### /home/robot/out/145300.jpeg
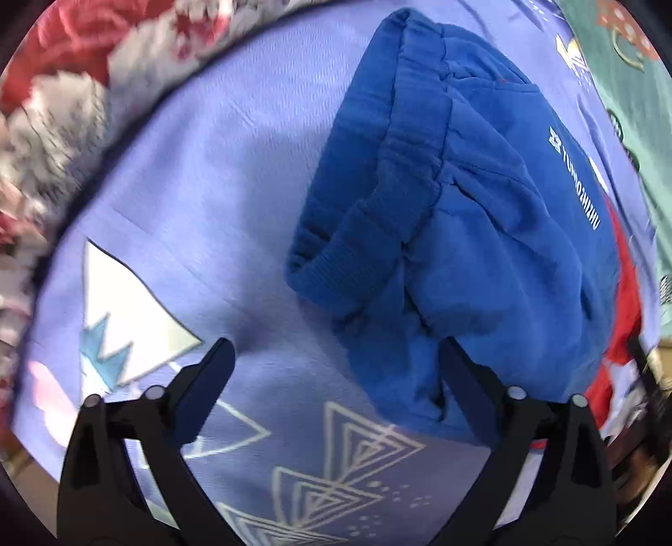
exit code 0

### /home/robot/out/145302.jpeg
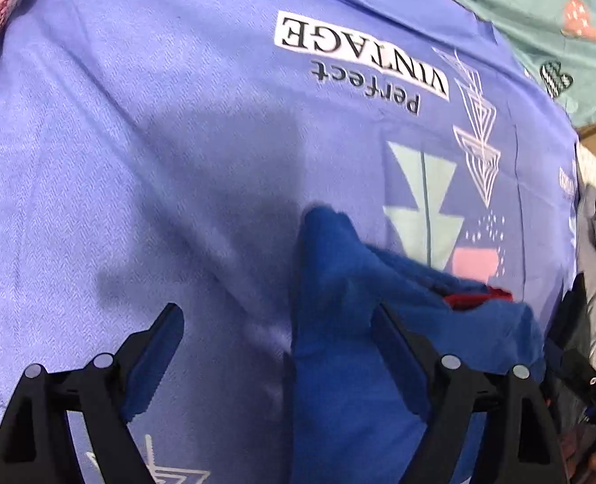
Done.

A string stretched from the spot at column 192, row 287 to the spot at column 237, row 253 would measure 3.0 centimeters.
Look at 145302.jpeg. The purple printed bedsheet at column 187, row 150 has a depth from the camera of 13.4 centimeters.
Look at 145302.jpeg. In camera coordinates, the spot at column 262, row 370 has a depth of 14.4 centimeters.
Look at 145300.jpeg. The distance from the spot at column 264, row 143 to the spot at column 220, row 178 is 2.7 centimeters.
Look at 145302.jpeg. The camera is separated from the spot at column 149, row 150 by 12.7 centimeters.
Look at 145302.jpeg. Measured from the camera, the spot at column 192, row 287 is 13.4 centimeters away.
